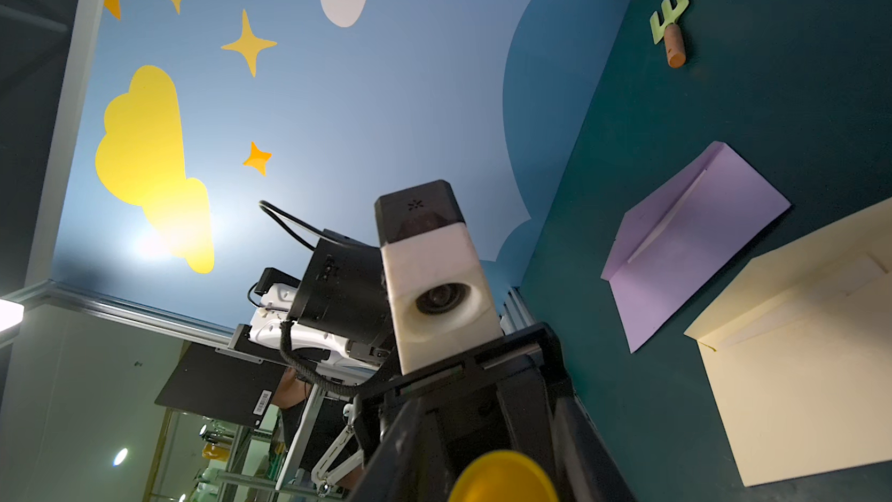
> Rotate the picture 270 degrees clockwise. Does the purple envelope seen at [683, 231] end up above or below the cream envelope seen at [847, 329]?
below
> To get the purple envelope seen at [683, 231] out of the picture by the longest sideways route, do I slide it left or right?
left
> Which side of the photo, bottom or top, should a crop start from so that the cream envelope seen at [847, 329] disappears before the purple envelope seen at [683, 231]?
bottom
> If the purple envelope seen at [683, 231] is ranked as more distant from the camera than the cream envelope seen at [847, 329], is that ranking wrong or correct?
correct
